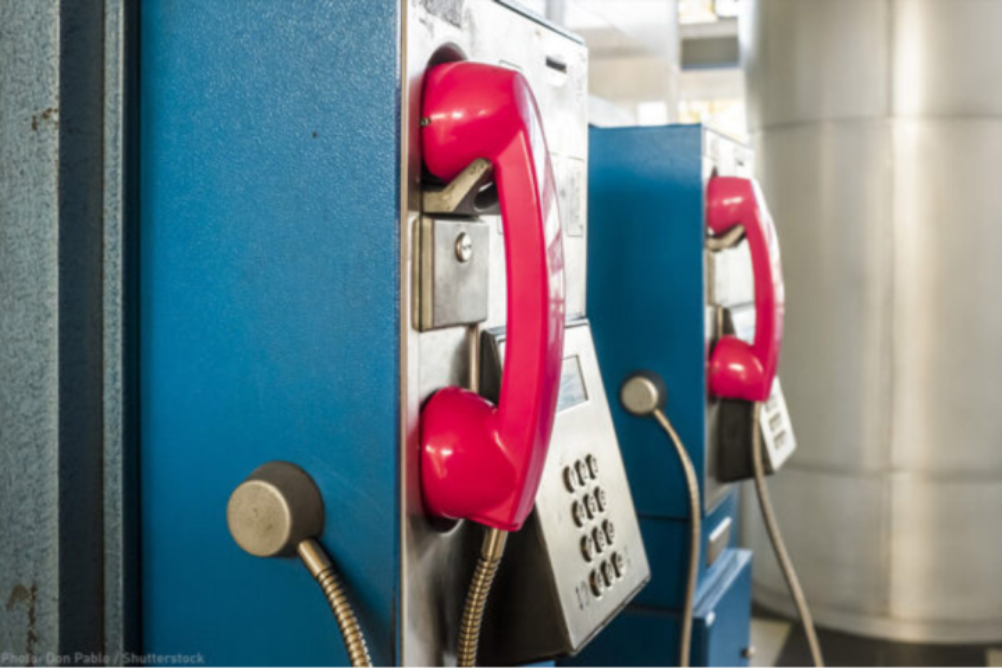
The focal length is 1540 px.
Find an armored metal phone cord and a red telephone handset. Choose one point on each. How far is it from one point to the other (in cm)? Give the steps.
Armored metal phone cord: pixel (479, 595), depth: about 71.3 cm
Red telephone handset: pixel (525, 409), depth: about 70.1 cm
Difference in the image plane: about 8.9 cm
Depth difference = 71.3 - 70.1 = 1.2 cm
Straight-line distance = sqrt(difference in the image plane^2 + depth difference^2) = sqrt(8.9^2 + 1.2^2) = 9.0 cm
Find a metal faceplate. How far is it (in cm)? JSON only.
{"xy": [568, 525], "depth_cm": 76.7}
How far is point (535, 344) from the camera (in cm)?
70.1
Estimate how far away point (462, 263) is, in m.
0.718
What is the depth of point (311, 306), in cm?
70.3
